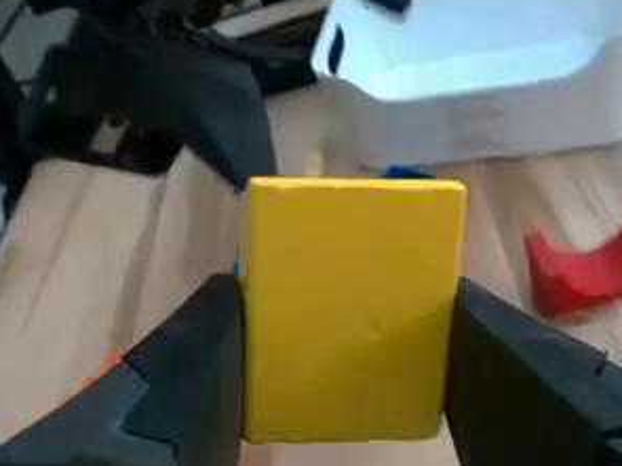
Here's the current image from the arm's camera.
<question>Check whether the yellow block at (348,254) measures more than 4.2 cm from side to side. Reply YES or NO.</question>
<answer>NO</answer>
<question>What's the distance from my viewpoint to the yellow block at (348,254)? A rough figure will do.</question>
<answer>It's 9 cm away.</answer>
